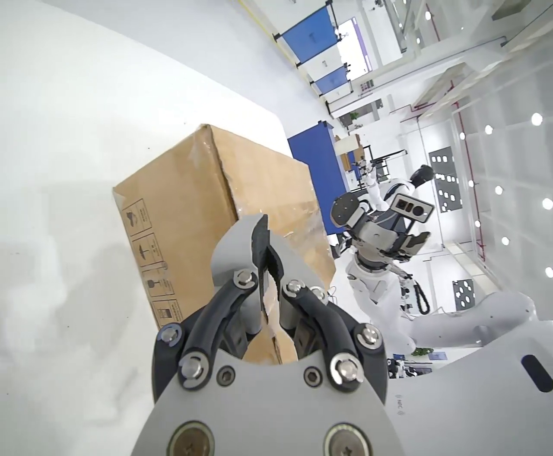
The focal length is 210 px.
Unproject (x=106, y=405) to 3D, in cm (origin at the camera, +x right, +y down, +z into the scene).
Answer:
(-15.9, 16.8, 18.4)

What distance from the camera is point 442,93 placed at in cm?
586.7

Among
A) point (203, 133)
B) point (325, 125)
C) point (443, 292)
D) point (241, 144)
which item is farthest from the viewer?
point (443, 292)

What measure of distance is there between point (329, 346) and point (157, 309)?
0.241m

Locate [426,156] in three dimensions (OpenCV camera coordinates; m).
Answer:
(5.026, -2.459, 6.344)

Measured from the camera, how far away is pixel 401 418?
0.335 m

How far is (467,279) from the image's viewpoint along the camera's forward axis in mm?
5880

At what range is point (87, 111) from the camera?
23.2 centimetres

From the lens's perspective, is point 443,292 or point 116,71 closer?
point 116,71

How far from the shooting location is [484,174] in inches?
212.12

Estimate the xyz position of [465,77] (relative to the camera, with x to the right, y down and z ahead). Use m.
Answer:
(5.186, -4.112, 4.866)

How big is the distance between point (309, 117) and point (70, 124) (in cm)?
541.5

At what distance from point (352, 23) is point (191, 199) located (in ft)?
24.059

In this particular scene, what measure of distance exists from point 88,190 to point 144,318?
0.522 ft

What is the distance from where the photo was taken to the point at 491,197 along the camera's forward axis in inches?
204.61

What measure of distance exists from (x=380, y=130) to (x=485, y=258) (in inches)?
204.44

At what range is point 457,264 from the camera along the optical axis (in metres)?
6.007

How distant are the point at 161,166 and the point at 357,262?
38.6 centimetres

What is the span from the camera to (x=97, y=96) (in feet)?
0.805

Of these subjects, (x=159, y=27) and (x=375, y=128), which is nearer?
(x=159, y=27)

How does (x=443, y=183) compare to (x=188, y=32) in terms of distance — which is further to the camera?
(x=443, y=183)

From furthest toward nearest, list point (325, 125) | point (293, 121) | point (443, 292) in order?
point (443, 292)
point (293, 121)
point (325, 125)

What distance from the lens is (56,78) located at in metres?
0.205
